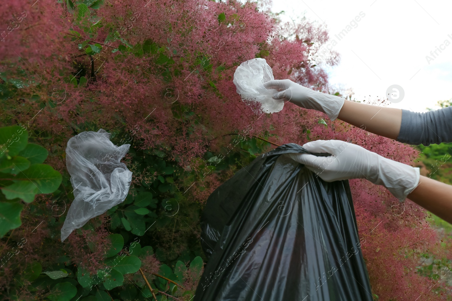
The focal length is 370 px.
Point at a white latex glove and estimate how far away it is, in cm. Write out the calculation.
Pixel: (359, 166)
Endpoints: (287, 154), (418, 181)
Size in the image = √((418 - 287)² + (181 - 154)²) = 134 px
True size ≈ 25.2 cm
Depth = focal length × true size / size in the image = 370 × 25.2 / 134 = 69.6 cm
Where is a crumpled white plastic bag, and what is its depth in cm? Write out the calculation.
Pixel: (94, 177)
Endpoints: (63, 240), (104, 130)
Size in the image = √((104 - 63)² + (240 - 130)²) = 117 px
True size ≈ 21.6 cm
Depth = focal length × true size / size in the image = 370 × 21.6 / 117 = 68.3 cm
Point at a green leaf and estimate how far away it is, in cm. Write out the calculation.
Pixel: (41, 177)
Endpoints: (19, 173), (60, 182)
Size in the image = √((60 - 19)² + (182 - 173)²) = 42 px
True size ≈ 5.6 cm
Depth = focal length × true size / size in the image = 370 × 5.6 / 42 = 49.3 cm
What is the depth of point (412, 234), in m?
0.840
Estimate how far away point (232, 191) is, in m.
0.780
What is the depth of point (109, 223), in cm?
74.0
